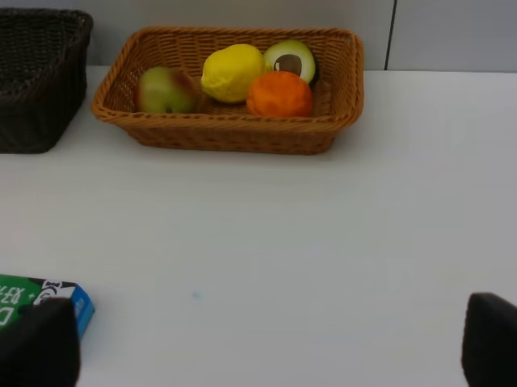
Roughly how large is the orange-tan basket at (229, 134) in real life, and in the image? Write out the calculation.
Real size ≈ 29.4 cm
Opposite edges: (98, 88), (364, 92)
Size in pixels = √((364 - 98)² + (92 - 88)²) = 266 px
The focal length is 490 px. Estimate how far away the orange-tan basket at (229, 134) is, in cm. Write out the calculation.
Depth = focal length × real size / size in pixels = 490 × 29.4 / 266 = 54.2 cm
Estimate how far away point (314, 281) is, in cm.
43.6
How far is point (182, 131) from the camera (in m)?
0.531
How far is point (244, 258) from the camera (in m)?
0.459
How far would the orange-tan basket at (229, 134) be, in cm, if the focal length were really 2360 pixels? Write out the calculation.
Depth = focal length × real size / size in pixels = 2360 × 29.4 / 266 = 260.8 cm
